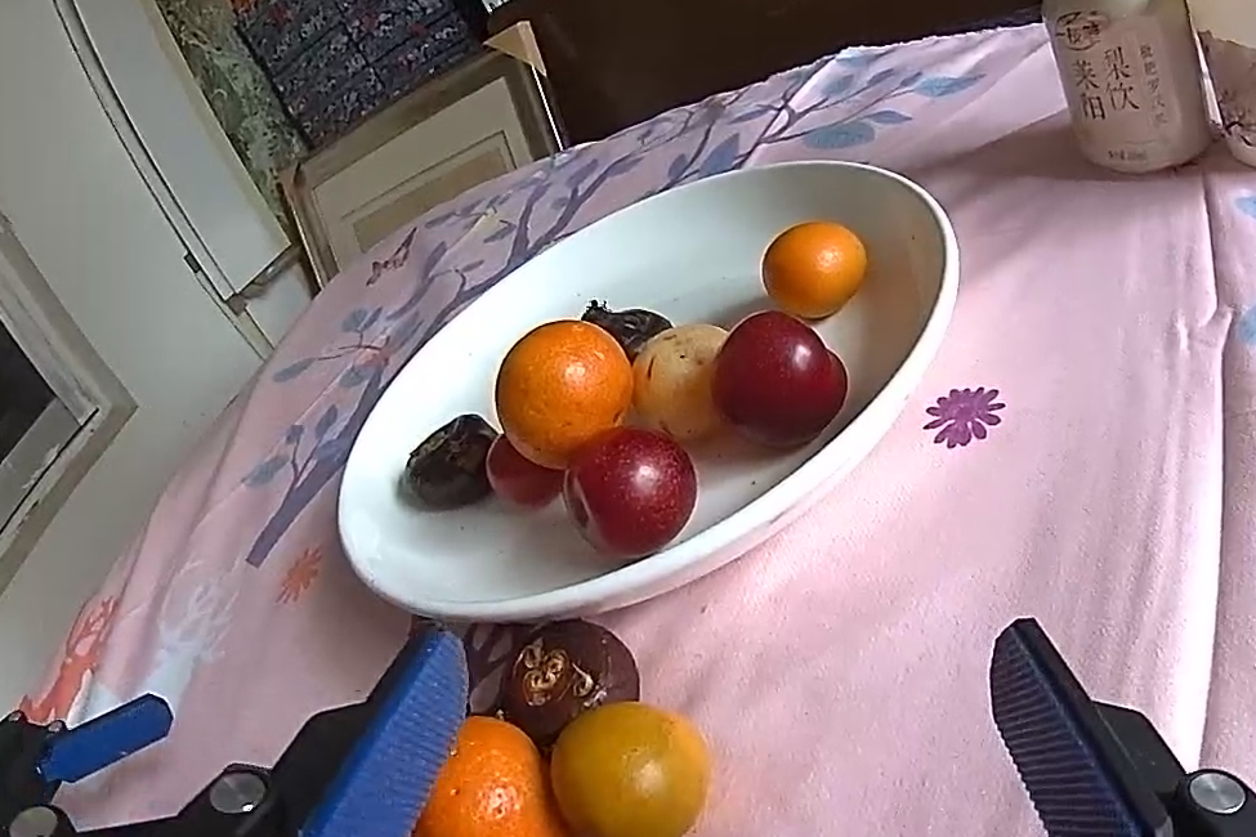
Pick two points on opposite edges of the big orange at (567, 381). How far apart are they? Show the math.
Real size: about 4.5 cm
Edge pixels: (504, 432), (617, 341)
Size in the image = sqrt((617 - 504)^2 + (432 - 341)^2) = 145 px
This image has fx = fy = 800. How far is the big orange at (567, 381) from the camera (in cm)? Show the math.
Depth = focal length * real size / size in the image = 800 * 4.5 / 145 = 24.8 cm
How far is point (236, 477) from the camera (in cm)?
44.4
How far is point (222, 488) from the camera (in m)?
0.44
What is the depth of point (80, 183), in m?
1.03
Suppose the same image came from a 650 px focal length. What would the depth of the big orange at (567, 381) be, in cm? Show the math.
Depth = focal length * real size / size in the image = 650 * 4.5 / 145 = 20.2 cm
